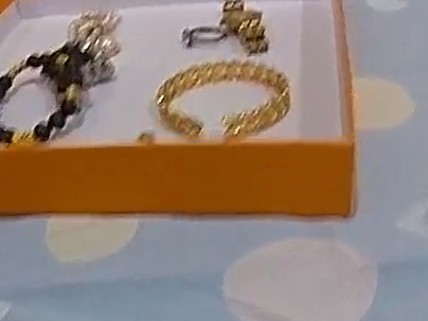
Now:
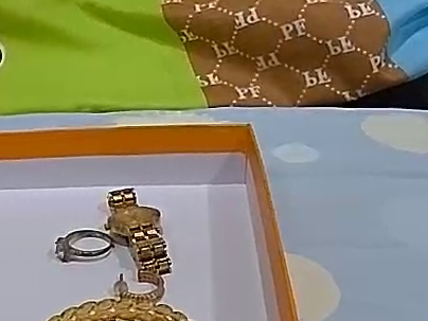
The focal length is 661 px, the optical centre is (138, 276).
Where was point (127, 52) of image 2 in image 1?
out of view
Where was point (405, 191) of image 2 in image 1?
out of view
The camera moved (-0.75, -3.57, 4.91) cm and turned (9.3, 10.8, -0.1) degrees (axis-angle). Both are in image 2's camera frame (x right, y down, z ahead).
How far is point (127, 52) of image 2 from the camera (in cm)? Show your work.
Same point in image 1: out of view, so can't triangulate
Depth by eye ~ 45.1 cm
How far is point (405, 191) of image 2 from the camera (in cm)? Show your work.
Same point in image 1: out of view, so can't triangulate
Depth by eye ~ 29.9 cm
